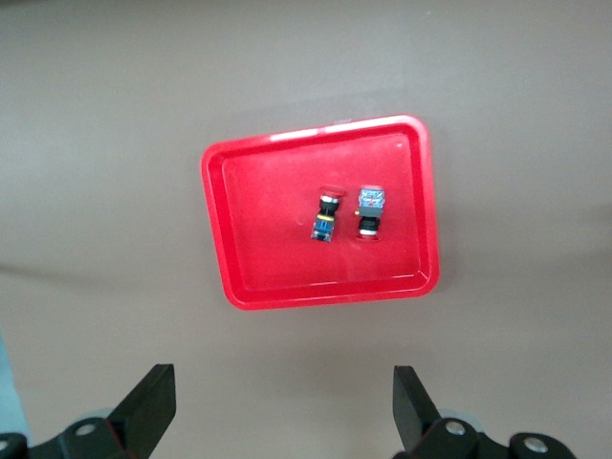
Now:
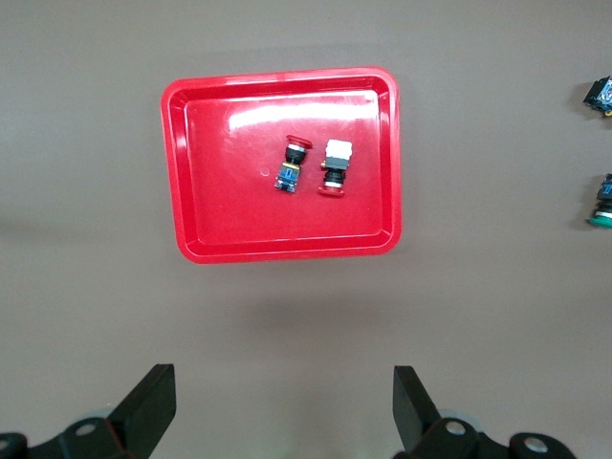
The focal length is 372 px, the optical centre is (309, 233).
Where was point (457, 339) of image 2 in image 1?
[504, 376]
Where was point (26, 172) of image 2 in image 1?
[88, 232]
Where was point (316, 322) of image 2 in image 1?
[359, 361]
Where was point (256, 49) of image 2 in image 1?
[286, 105]
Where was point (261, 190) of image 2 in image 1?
[299, 239]
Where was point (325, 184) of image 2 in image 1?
[360, 232]
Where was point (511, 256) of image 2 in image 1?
[558, 292]
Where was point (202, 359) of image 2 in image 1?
[252, 395]
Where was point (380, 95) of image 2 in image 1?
[411, 141]
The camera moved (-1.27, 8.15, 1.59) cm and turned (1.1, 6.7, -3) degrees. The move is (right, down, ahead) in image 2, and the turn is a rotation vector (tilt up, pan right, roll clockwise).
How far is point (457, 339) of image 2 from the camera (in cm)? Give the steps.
Same point in image 1: (504, 376)
Lens distortion: small
With the camera's turn undone = (504, 376) rotated by (-1.1, -6.7, 3) degrees = (445, 385)
Disparity in y = 385 - 339 = 46 px
Pixels from centre = 385 - 233 = 152 px
Depth = (focal length · move down - pixels from centre · move ahead) / disparity = (372 · 8.15 - 152 · 1.59) / 46 = (3031.8 - 241.68) / 46 = 2790.12 / 46 = 60.7 cm
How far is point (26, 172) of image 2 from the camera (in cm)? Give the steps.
Same point in image 1: (88, 232)
Lens distortion: small
With the camera's turn undone = (88, 232) rotated by (-1.1, -6.7, 3) degrees = (25, 226)
Disparity in y = 226 - 172 = 54 px
Pixels from centre = 226 - 233 = -7 px
Depth = (focal length · move down - pixels from centre · move ahead) / disparity = (372 · 8.15 - (-7) · 1.59) / 54 = (3031.8 - (-11.13)) / 54 = 3042.93 / 54 = 56.4 cm
